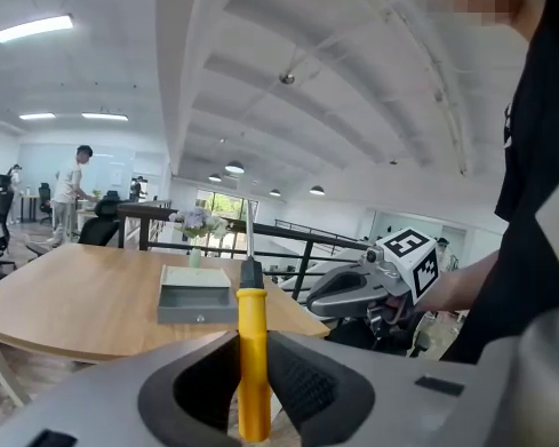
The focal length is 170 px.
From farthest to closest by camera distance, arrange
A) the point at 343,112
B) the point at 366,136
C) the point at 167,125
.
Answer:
the point at 366,136 → the point at 343,112 → the point at 167,125

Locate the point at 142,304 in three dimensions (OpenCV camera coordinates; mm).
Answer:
(-421, 244, 393)

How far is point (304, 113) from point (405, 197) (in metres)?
3.590

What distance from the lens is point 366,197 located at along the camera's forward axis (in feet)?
18.706

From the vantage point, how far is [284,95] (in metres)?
3.195

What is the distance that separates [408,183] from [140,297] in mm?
5996

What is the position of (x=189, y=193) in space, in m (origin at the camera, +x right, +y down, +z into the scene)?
(-3.283, -1.177, 5.844)

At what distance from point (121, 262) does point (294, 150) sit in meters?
5.493

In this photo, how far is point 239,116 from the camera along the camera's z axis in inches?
151.24

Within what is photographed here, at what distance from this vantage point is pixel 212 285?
53.5 cm

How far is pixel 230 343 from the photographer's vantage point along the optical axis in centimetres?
8.5

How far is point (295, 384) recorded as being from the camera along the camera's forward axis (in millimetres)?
69

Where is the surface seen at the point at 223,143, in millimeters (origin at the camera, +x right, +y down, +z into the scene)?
(-1632, -2484, 4933)

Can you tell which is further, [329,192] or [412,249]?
[329,192]

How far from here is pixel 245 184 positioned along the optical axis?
6.544 m

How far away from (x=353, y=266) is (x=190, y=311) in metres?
0.413

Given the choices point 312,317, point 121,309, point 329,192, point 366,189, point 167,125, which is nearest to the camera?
point 121,309

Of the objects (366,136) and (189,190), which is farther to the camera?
(189,190)

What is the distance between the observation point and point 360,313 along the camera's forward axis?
0.203 m

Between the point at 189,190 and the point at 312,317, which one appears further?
the point at 189,190

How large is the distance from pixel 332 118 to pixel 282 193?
3.886 metres

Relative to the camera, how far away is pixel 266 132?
4495 millimetres

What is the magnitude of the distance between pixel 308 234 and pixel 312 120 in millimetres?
3495
